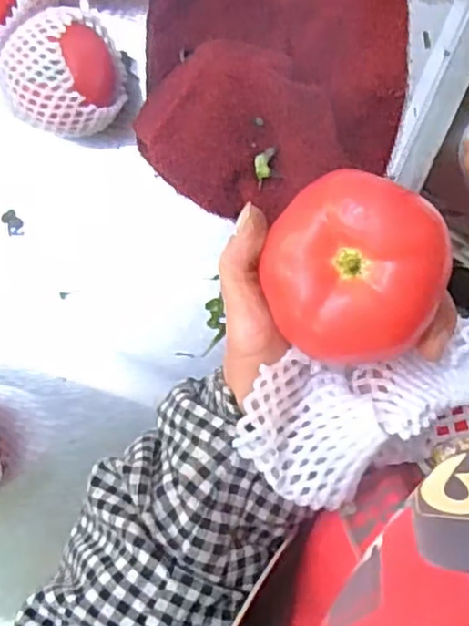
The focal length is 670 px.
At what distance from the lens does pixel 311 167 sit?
0.41 meters

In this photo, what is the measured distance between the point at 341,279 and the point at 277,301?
0.097 ft

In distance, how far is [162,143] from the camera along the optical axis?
418mm

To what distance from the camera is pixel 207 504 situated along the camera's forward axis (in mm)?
291

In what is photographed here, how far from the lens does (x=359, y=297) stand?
25.9cm

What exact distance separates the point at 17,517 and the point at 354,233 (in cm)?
37.5

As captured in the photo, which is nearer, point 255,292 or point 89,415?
point 255,292

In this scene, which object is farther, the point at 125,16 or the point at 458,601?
the point at 125,16

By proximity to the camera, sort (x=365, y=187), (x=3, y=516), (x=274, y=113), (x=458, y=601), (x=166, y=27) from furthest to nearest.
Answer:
(x=3, y=516)
(x=166, y=27)
(x=274, y=113)
(x=365, y=187)
(x=458, y=601)

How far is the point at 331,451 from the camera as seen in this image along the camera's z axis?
11.33 inches

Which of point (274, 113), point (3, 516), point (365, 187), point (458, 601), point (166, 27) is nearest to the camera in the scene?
point (458, 601)

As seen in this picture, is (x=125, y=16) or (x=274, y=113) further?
(x=125, y=16)

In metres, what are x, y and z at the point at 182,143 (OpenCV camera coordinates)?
(-0.032, -0.106, 0.414)

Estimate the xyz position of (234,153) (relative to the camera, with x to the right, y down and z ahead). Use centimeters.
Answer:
(0.0, -10.0, 41.2)

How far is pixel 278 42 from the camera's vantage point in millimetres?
441

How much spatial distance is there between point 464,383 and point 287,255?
3.81 inches

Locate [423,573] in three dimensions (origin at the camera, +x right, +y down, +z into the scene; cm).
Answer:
(5.8, 8.0, 20.7)

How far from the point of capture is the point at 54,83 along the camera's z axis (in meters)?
0.40

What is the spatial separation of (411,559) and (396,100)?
0.32m

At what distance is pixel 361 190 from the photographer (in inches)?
10.25

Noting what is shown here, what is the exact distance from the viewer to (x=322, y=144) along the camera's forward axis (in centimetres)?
40.2

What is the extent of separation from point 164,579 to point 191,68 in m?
0.30

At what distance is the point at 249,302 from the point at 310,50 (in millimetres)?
223
